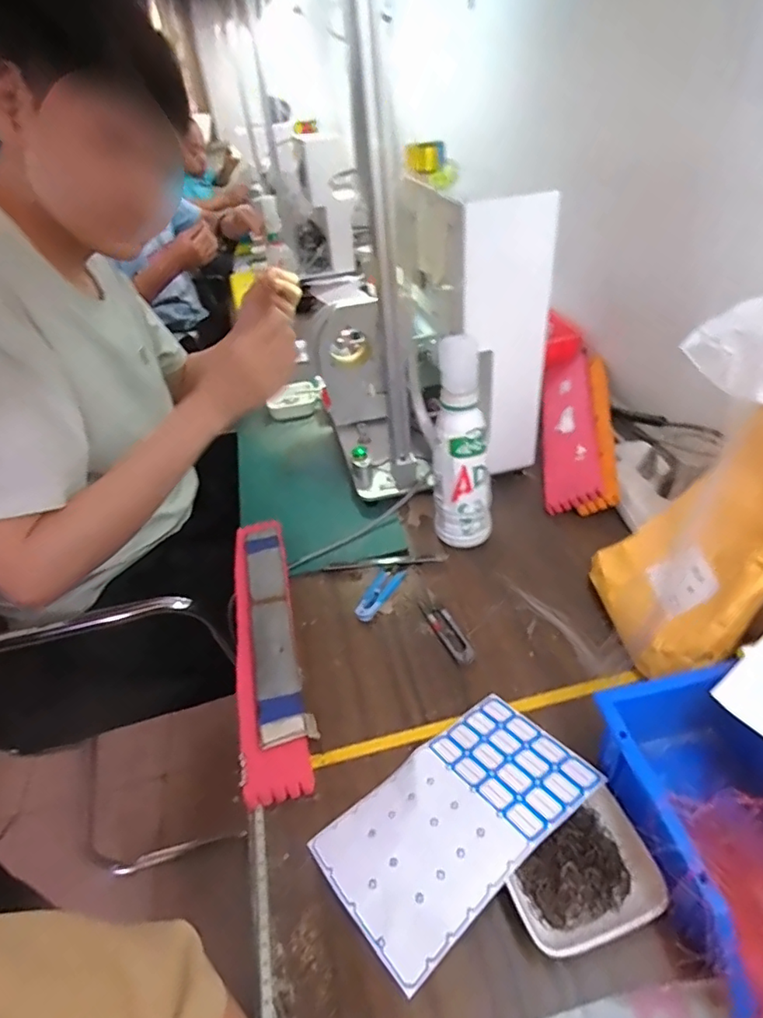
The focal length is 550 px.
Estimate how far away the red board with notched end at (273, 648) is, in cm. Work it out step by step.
Endpoints: (261, 521), (279, 803)
Actual size ~ 29.1 cm
Apparent size = sqrt((279 - 261)**2 + (803 - 521)**2) = 283 px
Distance = focal length * actual size / apparent size = 550 * 29.1 / 283 = 56.6 cm
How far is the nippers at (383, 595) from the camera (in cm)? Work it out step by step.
Endpoints: (403, 569), (360, 622)
Actual size ~ 7.6 cm
Apparent size = sqrt((403 - 360)**2 + (622 - 569)**2) = 68 px
Distance = focal length * actual size / apparent size = 550 * 7.6 / 68 = 61.5 cm
